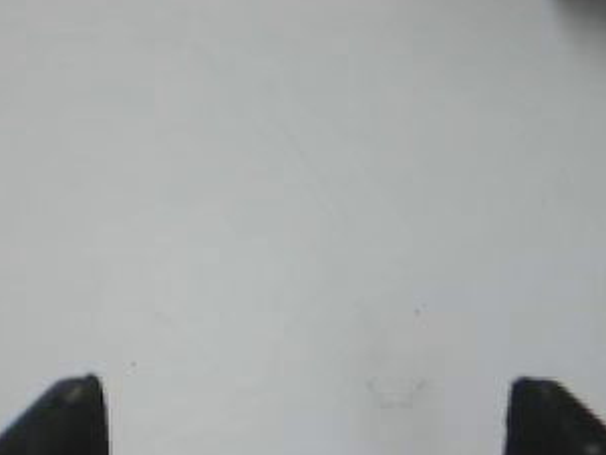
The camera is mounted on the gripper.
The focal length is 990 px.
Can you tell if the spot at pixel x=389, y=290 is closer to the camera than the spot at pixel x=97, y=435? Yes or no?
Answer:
no
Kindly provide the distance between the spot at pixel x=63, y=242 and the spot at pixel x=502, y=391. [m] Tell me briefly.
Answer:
About 0.157m, straight-line.
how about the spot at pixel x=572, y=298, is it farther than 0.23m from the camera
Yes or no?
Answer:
yes
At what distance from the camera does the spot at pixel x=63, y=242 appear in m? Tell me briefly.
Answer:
Estimated at 0.344m.
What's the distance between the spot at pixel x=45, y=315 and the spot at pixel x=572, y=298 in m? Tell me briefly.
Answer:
Around 0.178m, point to point.
